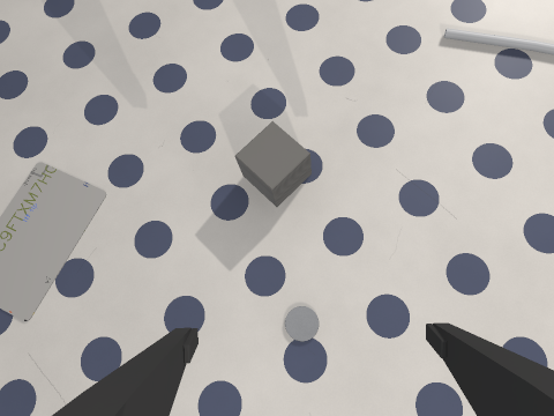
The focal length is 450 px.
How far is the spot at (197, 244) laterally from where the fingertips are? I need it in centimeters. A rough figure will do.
6 centimeters left

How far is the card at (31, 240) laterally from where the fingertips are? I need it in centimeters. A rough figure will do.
16 centimeters left

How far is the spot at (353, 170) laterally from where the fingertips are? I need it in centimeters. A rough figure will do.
3 centimeters right

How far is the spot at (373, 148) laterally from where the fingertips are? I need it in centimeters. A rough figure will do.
5 centimeters right

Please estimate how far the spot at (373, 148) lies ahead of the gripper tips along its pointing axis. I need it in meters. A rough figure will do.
0.13 meters

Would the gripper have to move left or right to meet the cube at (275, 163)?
left

